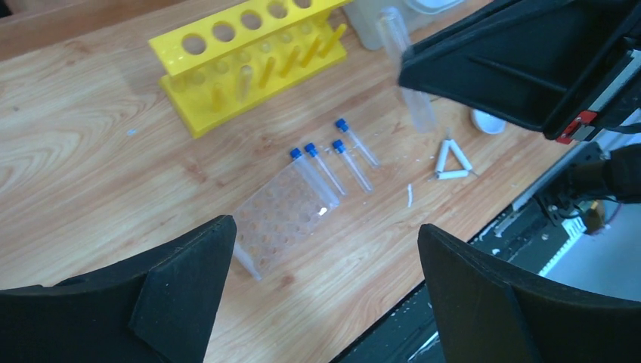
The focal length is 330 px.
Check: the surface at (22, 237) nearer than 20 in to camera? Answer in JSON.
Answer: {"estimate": true}
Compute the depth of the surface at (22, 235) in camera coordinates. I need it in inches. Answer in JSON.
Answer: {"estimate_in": 12.5}
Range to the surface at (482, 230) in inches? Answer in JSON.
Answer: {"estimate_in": 20.1}
